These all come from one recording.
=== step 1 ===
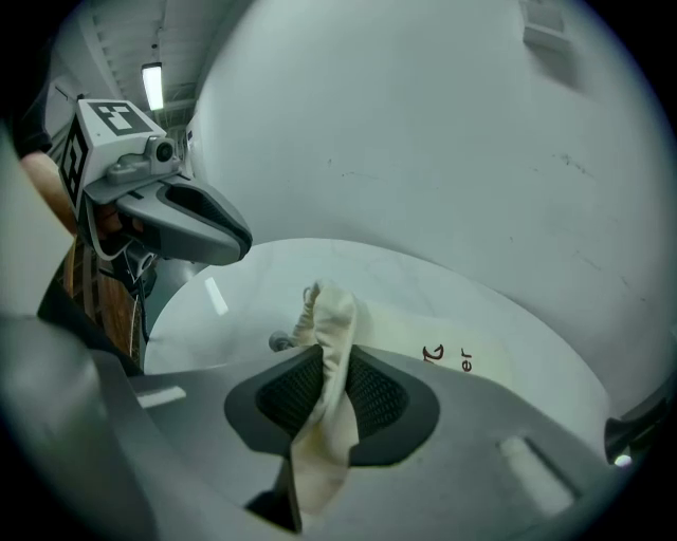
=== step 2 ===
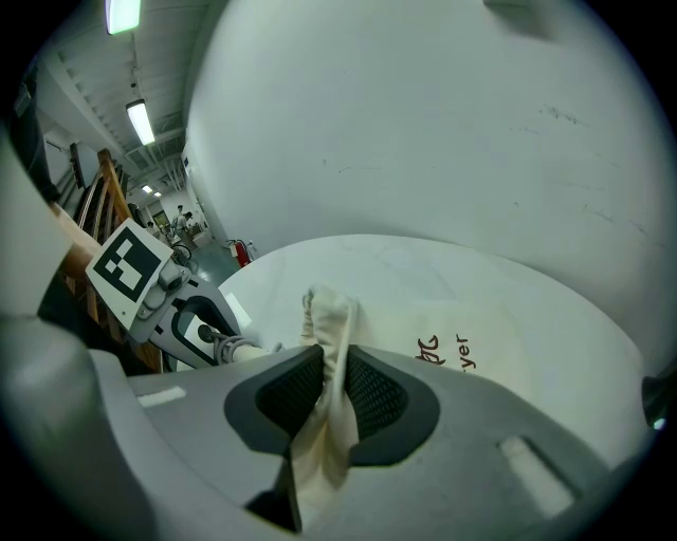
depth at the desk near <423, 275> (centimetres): 28
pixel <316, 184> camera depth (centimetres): 52
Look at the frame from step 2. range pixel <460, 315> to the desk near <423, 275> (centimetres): 10
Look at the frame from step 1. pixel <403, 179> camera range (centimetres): 33
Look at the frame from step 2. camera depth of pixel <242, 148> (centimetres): 70
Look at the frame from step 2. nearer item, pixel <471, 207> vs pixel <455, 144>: pixel <455, 144>
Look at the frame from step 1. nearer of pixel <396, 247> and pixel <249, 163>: pixel <396, 247>
